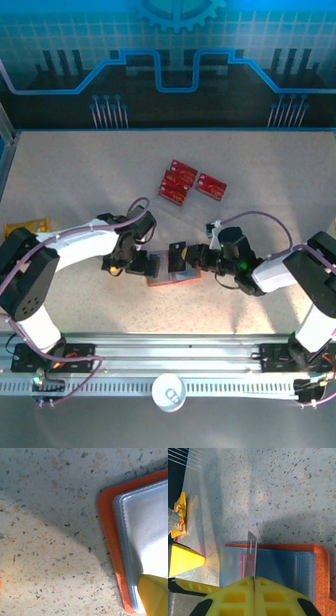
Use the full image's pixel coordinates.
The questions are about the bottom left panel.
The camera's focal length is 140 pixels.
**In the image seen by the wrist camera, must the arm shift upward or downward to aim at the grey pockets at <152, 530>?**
up

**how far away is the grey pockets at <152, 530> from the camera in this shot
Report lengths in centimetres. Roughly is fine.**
about 8 cm

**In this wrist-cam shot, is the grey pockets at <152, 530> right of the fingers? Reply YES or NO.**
YES

